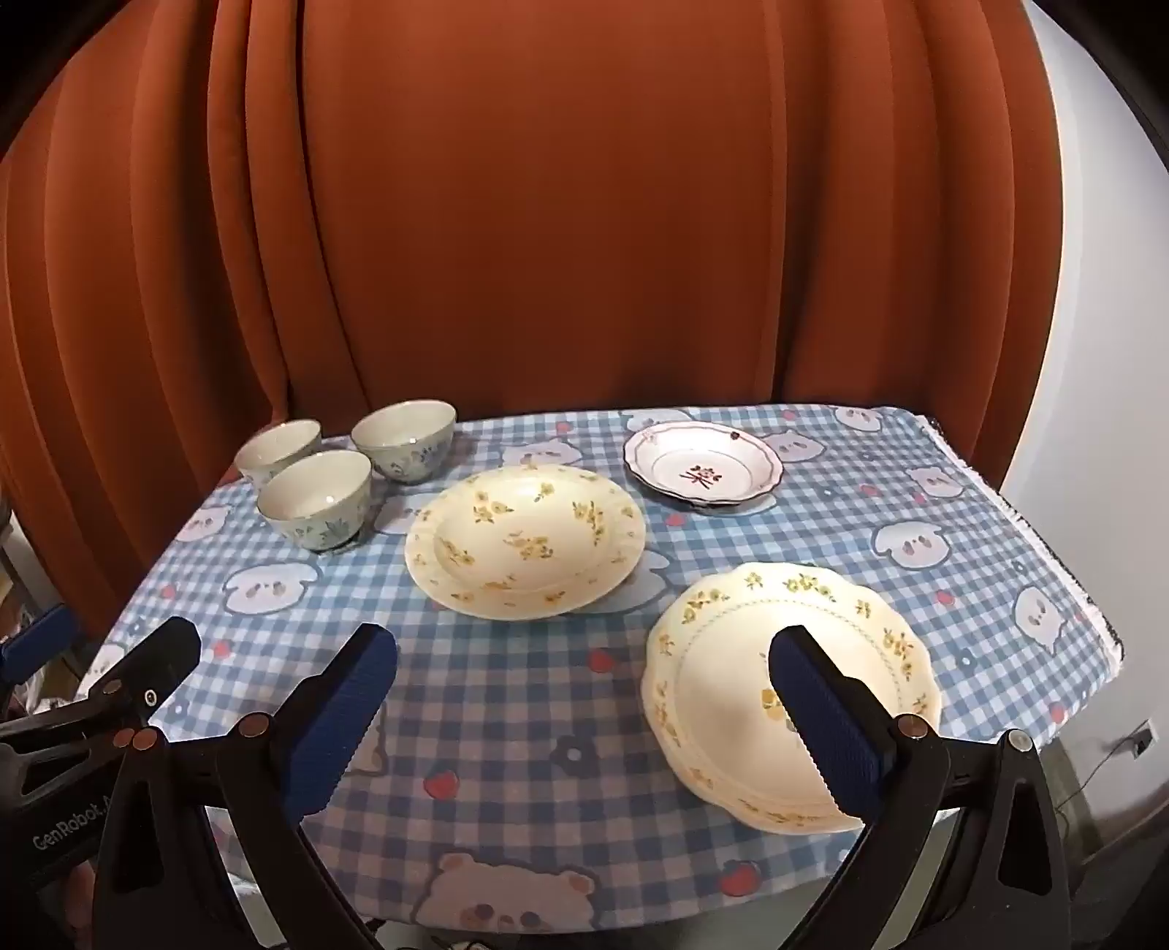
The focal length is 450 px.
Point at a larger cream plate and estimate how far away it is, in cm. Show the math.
Position in the image: (521, 542)
Edges: (407, 542), (644, 542)
Size in the image = 644 - 407 = 237 px
Actual size ≈ 20.3 cm
Depth = focal length * actual size / size in the image = 450 * 20.3 / 237 = 38.5 cm
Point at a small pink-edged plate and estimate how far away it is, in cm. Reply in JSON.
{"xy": [700, 463], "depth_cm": 51.7}
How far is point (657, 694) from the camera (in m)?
0.252
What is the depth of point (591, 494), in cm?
42.9
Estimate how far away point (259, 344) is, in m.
0.473
